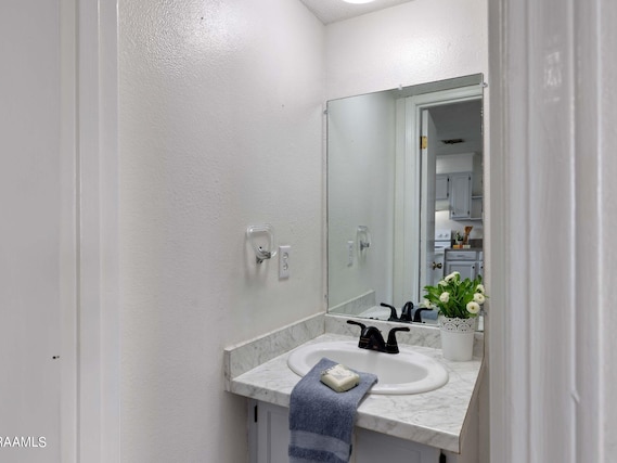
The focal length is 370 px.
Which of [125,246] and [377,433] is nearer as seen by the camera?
[125,246]

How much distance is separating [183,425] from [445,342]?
0.93 metres

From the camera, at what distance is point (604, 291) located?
0.30 m

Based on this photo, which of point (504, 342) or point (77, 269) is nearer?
point (504, 342)

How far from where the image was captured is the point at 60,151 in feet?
2.49

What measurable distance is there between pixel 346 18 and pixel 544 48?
159cm

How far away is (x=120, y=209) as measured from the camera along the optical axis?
0.83 metres

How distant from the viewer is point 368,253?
1692 mm

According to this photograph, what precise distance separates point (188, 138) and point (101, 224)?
37cm

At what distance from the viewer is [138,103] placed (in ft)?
2.88

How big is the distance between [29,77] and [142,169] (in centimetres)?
29

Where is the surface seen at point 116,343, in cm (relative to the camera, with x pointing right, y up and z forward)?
(-42, -24, 78)

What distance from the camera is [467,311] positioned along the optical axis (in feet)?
4.39

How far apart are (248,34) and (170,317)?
962 millimetres

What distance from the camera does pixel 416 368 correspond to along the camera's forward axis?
128 cm

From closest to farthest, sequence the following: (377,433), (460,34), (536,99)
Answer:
(536,99), (377,433), (460,34)

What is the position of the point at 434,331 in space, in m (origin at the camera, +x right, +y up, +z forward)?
(0.50, -0.40, 1.47)

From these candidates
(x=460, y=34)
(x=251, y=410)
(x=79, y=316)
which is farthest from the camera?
(x=460, y=34)

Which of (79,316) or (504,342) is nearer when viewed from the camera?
(504,342)

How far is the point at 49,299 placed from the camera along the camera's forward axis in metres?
0.76

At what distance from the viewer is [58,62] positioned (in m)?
0.76

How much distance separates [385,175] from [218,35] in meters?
0.89

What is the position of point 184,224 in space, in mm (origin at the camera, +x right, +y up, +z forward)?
(-342, 18, 1002)
